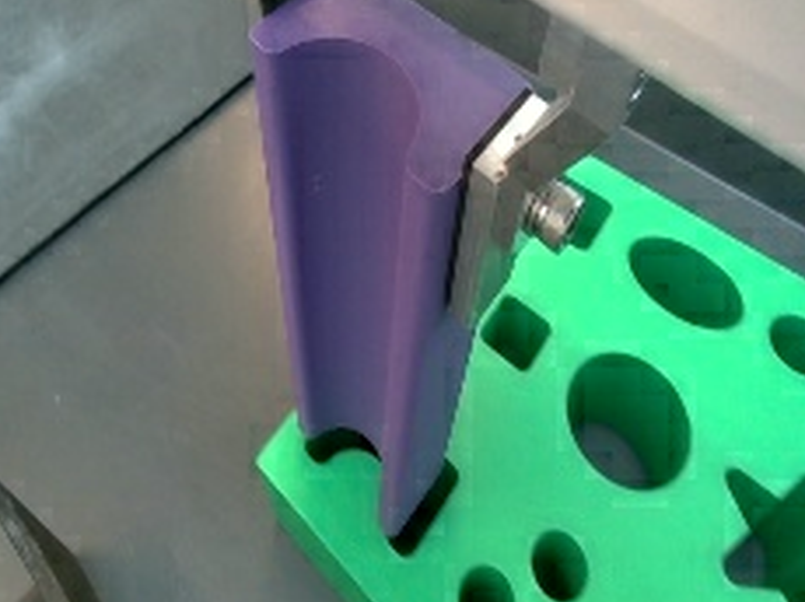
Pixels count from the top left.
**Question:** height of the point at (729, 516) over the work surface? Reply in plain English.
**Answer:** It's 0.050 meters up.

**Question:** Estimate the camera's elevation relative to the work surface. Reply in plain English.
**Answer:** It's 0.273 meters up.

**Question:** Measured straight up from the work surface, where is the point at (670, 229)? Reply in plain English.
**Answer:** Its height is 0.050 meters.

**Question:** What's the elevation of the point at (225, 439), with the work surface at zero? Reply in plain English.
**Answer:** It's 0.000 meters up.

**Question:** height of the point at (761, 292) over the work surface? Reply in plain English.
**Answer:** Its height is 0.049 meters.

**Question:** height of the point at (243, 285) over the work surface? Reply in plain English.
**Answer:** Its height is 0.000 meters.

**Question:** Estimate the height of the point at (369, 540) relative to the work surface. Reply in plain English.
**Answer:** Its height is 0.049 meters.

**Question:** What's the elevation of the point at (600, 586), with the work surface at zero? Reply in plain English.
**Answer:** Its height is 0.049 meters.

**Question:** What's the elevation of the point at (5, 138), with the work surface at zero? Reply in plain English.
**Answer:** It's 0.046 meters up.

